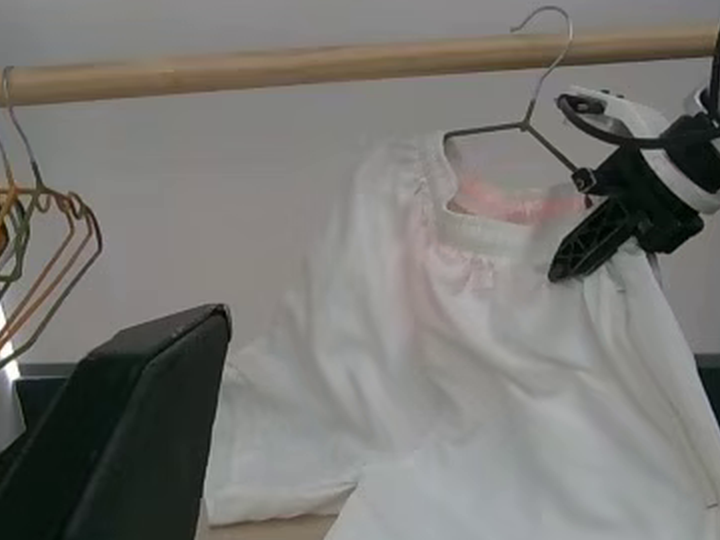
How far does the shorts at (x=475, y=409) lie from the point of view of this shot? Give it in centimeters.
Its depth is about 57.3 cm.
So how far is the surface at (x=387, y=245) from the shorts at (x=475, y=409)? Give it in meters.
About 0.137 m.
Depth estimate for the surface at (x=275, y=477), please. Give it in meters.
Looks like 0.596 m.
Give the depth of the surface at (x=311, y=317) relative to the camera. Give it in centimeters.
Approximately 60.1 cm.
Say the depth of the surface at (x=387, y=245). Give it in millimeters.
Around 591 mm.
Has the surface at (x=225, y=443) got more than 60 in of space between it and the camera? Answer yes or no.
No
